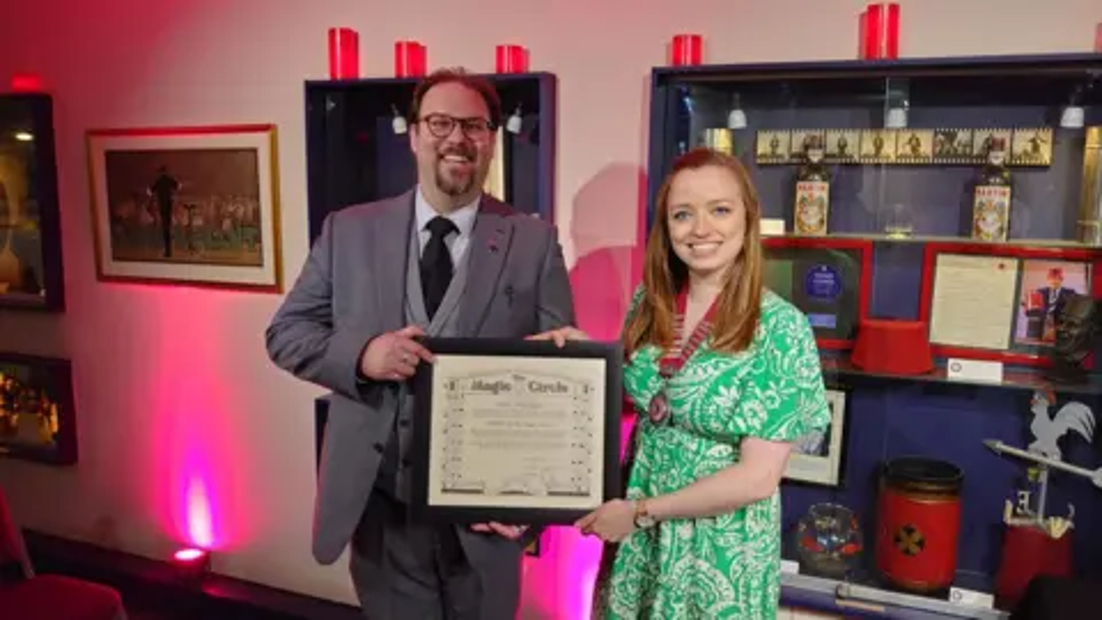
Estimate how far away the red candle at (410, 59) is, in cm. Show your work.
Edges: (410, 40), (410, 77)
Real span ≈ 11.2 cm
Apparent span = 77 - 40 = 37 px
Focal length ≈ 860 px
Distance from the camera = focal length * real span / apparent span = 860 * 11.2 / 37 = 260.3 cm
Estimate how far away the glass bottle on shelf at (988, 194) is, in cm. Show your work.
Edges: (996, 135), (989, 241)
Real span ≈ 26.4 cm
Apparent span = sqrt((996 - 989)^2 + (241 - 135)^2) = 106 px
Distance from the camera = focal length * real span / apparent span = 860 * 26.4 / 106 = 214.2 cm
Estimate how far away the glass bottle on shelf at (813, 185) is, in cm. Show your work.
Edges: (813, 134), (810, 236)
Real span ≈ 27.3 cm
Apparent span = sqrt((813 - 810)^2 + (236 - 134)^2) = 102 px
Distance from the camera = focal length * real span / apparent span = 860 * 27.3 / 102 = 230.2 cm
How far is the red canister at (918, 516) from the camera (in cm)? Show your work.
Edges: (922, 457), (913, 591)
Real span ≈ 34.3 cm
Apparent span = sqrt((922 - 913)^2 + (591 - 457)^2) = 134 px
Distance from the camera = focal length * real span / apparent span = 860 * 34.3 / 134 = 220.1 cm
